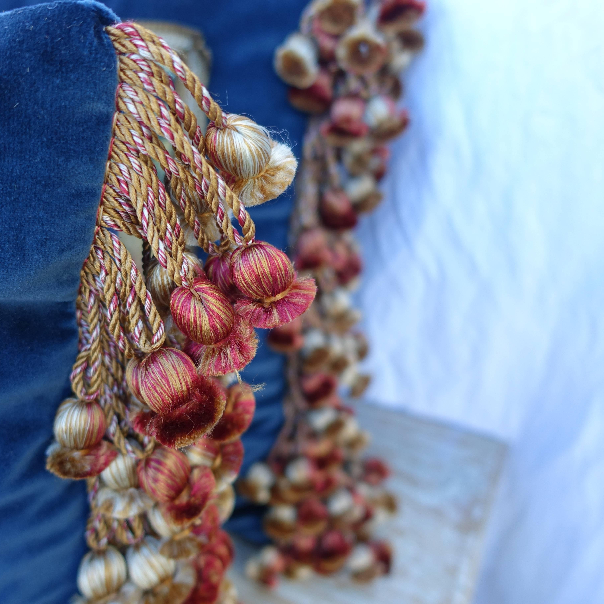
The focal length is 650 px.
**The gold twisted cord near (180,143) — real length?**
1.9 inches

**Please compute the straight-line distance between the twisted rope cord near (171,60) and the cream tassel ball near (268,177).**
1.4 inches

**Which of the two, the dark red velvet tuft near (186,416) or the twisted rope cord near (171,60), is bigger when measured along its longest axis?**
the twisted rope cord

